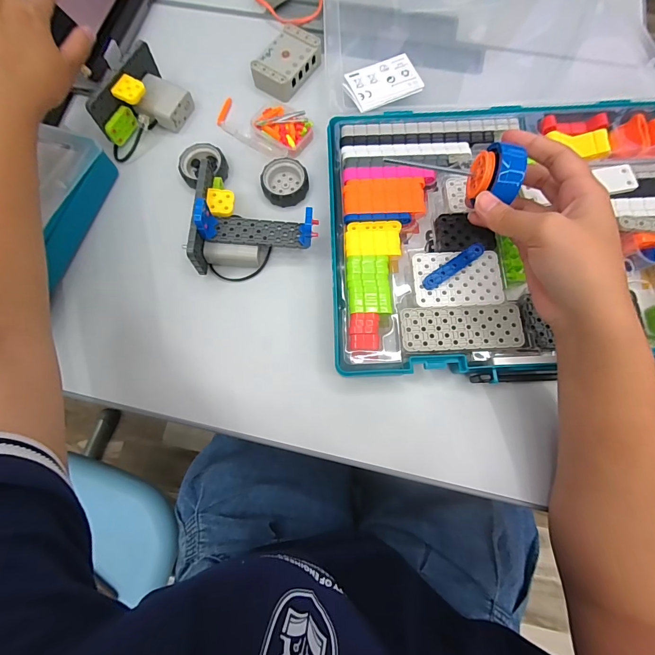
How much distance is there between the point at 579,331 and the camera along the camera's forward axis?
0.231m

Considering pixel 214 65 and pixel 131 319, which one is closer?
pixel 131 319

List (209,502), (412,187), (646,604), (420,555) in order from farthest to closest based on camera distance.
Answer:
(209,502)
(420,555)
(412,187)
(646,604)

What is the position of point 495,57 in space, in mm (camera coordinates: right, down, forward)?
(193, -310, 399)

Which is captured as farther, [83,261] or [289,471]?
[289,471]

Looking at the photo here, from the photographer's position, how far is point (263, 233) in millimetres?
330

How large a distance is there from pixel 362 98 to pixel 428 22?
6.88 inches

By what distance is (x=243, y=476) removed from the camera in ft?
1.488

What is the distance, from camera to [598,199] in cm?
22.8

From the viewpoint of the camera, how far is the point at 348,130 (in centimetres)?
34.0

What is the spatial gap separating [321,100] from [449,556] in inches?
21.37

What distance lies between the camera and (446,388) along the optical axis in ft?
1.045

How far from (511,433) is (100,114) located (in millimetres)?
497

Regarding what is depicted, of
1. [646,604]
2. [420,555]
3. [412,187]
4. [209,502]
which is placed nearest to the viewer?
[646,604]

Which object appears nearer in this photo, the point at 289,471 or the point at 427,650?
the point at 427,650

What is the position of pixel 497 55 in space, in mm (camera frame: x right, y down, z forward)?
(196, -313, 398)

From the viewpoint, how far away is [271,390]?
1.080ft

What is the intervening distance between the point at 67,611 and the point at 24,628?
0.060ft

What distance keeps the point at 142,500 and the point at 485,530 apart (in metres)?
0.497

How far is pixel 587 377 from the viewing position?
0.238 metres

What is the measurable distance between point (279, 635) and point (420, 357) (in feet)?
0.666

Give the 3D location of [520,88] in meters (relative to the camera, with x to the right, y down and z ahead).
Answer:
(0.226, -0.281, 0.407)

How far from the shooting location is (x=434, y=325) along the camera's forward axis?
294 millimetres
